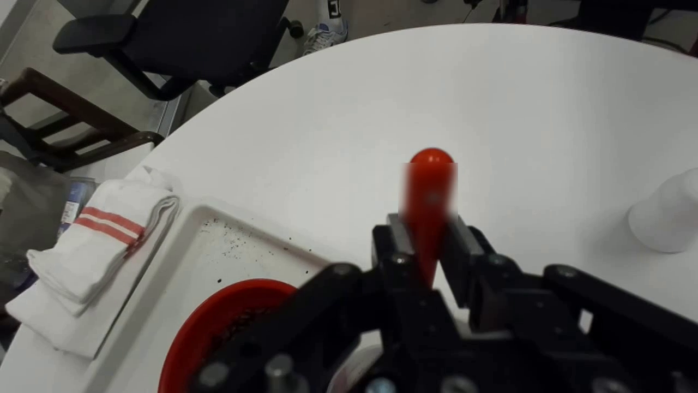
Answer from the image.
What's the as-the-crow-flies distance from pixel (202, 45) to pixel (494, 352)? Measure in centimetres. The distance separating pixel (202, 45) and pixel (494, 352) is roughly 114.4 cm.
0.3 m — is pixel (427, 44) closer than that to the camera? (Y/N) N
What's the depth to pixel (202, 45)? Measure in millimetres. Pixel (202, 45) is at a depth of 1061 mm.
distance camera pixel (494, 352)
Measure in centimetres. In camera coordinates, pixel (494, 352) has a depth of 9.2 cm.
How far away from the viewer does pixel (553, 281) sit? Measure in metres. In camera coordinates, pixel (553, 281) has a depth of 0.118 m.
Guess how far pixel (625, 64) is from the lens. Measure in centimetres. From where the picture was taken, pixel (625, 64) is about 37.5 cm away.
